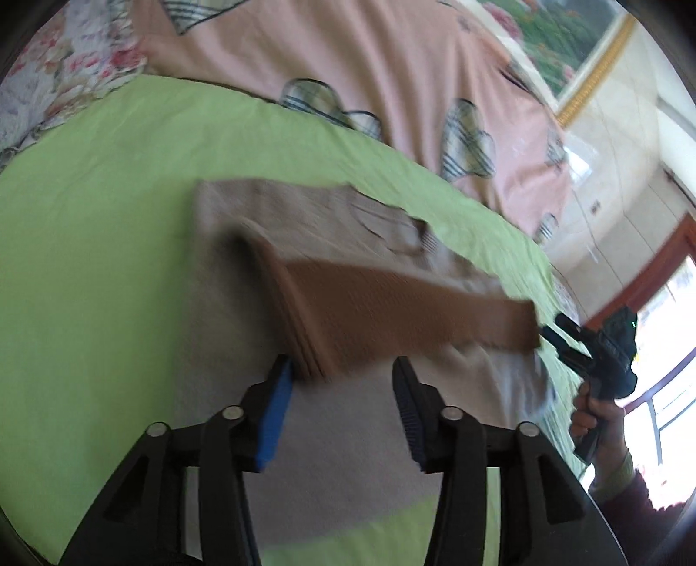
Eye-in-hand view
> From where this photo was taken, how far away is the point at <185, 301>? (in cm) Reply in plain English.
Looking through the camera, the point at <185, 301> is about 16.1 cm away.
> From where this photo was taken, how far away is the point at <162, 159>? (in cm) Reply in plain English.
Looking through the camera, the point at <162, 159> is about 20.2 cm away.
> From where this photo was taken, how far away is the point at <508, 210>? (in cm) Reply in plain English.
Looking through the camera, the point at <508, 210> is about 68.1 cm away.
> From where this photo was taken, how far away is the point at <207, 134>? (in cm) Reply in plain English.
Looking through the camera, the point at <207, 134> is about 24.8 cm away.
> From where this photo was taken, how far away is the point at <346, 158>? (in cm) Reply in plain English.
Looking through the camera, the point at <346, 158> is about 39.1 cm away.
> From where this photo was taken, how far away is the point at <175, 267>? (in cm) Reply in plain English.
Looking through the camera, the point at <175, 267> is about 16.9 cm away.
